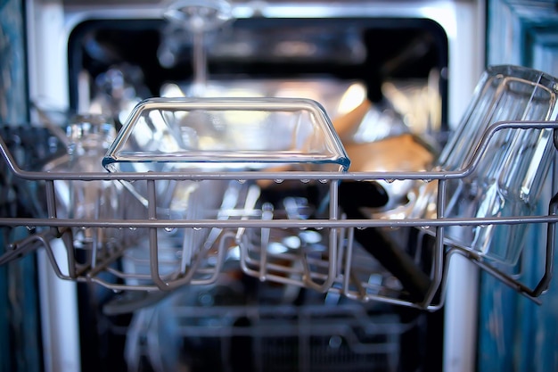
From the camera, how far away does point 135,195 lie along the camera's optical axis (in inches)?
15.4

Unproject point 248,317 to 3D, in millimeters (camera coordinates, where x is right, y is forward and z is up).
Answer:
(-63, 789, -268)

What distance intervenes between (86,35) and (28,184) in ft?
0.98

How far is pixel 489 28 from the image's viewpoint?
55 centimetres

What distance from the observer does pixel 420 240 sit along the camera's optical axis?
0.45 m

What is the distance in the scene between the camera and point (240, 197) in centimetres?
66

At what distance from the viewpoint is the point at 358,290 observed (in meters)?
0.38

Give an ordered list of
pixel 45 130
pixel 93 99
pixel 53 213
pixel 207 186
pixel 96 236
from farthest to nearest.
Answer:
pixel 93 99 → pixel 207 186 → pixel 45 130 → pixel 96 236 → pixel 53 213

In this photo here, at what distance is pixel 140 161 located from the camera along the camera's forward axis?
0.28 metres

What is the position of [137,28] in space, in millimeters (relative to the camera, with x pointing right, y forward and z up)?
(-232, 633, 258)

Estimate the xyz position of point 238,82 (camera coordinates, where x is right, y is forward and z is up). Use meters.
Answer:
(-0.10, 0.93, 0.25)

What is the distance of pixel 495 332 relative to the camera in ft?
1.83

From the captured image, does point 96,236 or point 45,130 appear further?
point 45,130

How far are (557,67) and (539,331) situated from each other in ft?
1.18

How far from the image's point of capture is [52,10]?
1.91 feet

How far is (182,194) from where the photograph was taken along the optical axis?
56cm

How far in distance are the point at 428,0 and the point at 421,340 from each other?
0.57m

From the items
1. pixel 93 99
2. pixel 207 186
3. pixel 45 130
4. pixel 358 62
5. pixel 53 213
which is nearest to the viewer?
pixel 53 213

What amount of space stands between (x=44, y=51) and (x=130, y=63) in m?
0.27

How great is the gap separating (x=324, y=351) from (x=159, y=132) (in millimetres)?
580

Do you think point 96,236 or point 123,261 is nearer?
point 96,236

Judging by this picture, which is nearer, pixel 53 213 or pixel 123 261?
pixel 53 213

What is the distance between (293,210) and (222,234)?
0.21m
